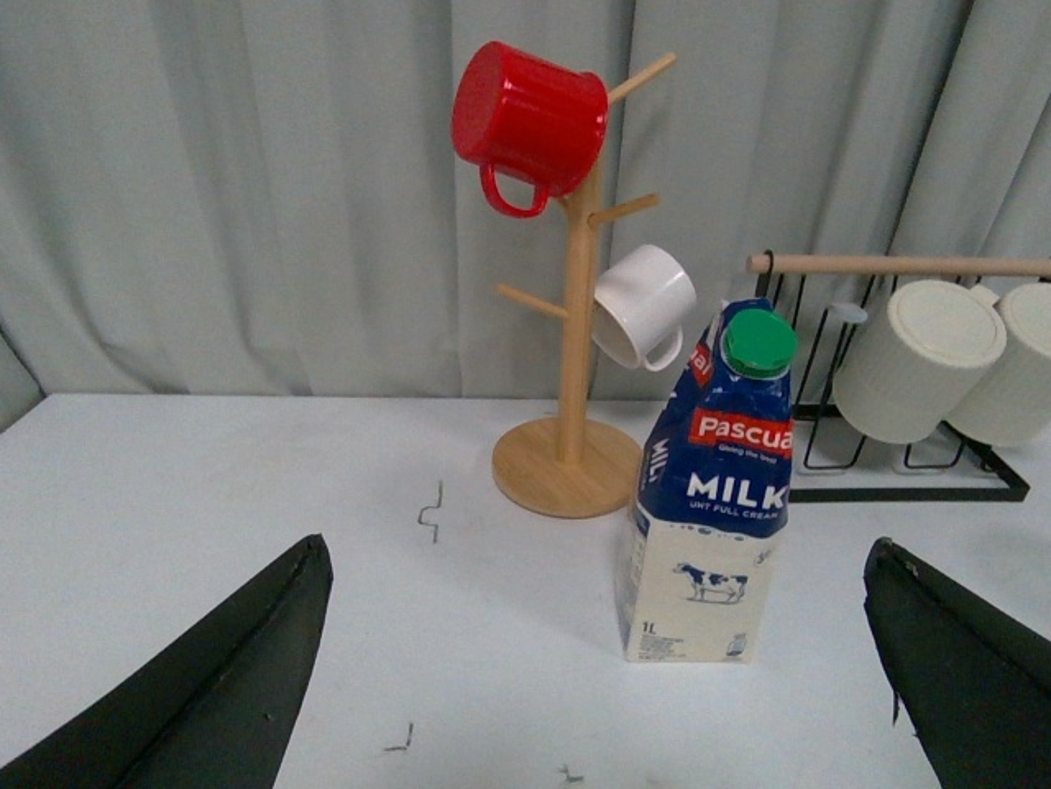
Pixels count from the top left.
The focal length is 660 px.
1. Write the position of the wooden mug tree relative to the camera as x, y, z, in m, using the axes x right, y down, z forward.
(0.031, 0.051, 0.526)
2. Where would the cup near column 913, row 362 be in the camera's coordinate system (x right, y down, z forward)? Give x, y, z in m.
(0.253, -0.027, 0.424)
